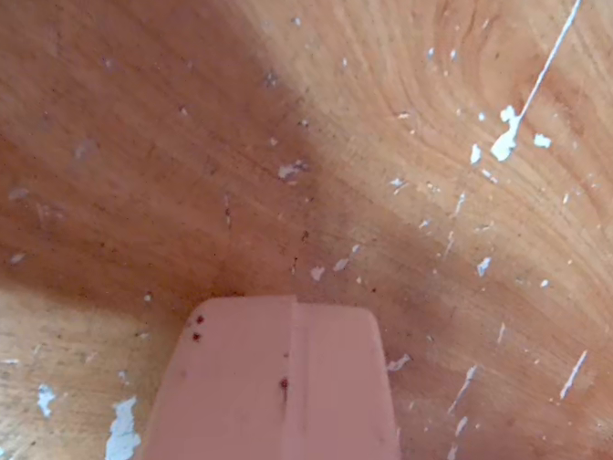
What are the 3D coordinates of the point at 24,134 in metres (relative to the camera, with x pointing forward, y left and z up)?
(0.104, 0.049, 0.015)

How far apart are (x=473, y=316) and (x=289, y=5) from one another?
0.458 ft

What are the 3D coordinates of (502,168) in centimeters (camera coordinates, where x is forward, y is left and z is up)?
(20.3, -6.1, 1.7)

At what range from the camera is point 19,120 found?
10.3 cm

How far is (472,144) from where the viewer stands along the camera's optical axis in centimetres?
18.7

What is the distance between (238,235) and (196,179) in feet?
0.062

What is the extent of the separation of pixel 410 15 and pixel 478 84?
0.036 meters

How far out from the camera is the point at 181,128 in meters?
0.124

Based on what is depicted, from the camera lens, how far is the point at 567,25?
19.3 centimetres

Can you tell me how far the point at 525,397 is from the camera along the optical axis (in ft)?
0.962

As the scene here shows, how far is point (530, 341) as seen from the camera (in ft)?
0.886

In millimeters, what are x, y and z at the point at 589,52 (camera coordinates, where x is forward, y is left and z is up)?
(206, -87, 51)

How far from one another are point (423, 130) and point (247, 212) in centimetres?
5.7

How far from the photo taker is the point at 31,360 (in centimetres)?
12.1

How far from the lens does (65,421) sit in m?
0.132

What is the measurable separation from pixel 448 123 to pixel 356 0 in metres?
0.050

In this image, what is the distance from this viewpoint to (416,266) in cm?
19.4
